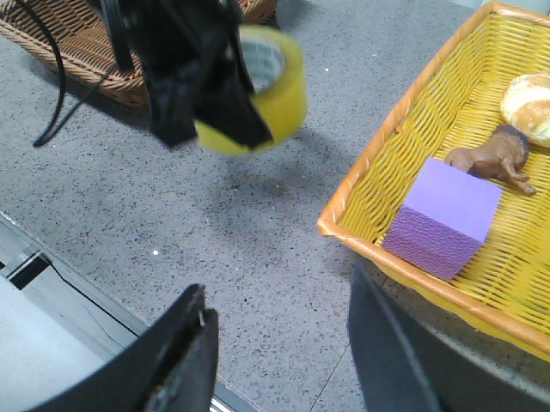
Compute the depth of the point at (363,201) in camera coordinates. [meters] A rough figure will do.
Roughly 0.34 m.

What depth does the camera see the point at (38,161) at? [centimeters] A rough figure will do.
Maybe 43 cm.

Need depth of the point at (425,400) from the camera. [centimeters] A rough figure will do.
It's roughly 6 cm from the lens.

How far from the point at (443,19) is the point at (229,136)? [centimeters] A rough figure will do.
Around 47 cm, point to point.

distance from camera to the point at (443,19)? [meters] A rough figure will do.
The camera is 0.61 m from the point at (443,19).

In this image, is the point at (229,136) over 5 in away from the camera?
yes

